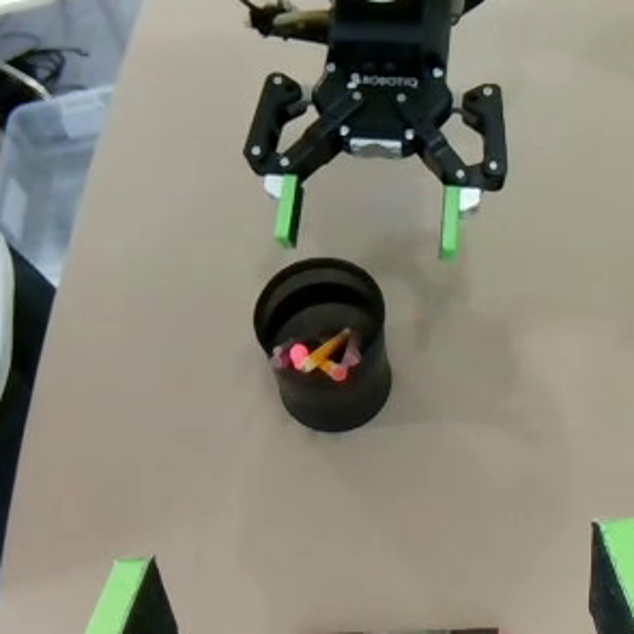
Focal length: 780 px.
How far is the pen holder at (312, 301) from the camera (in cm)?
54.0
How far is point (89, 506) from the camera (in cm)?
53.5
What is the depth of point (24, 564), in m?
0.517
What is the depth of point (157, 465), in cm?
54.6
